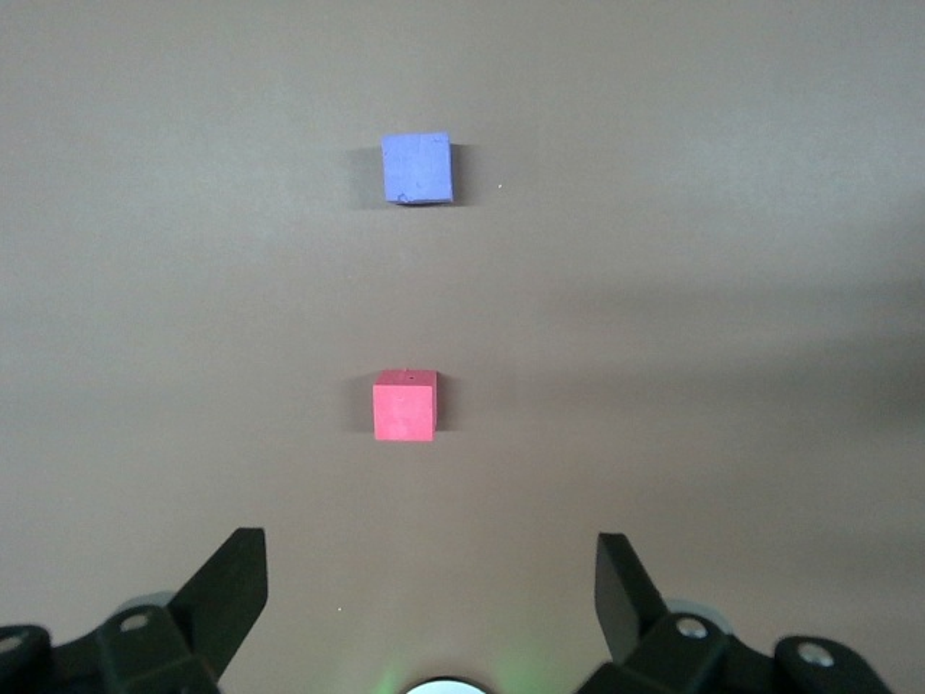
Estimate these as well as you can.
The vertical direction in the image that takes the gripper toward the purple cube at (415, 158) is up.
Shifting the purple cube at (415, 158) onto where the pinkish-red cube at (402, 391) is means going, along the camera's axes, 0.7 inches to the left, 8.5 inches down and 1.9 inches forward.
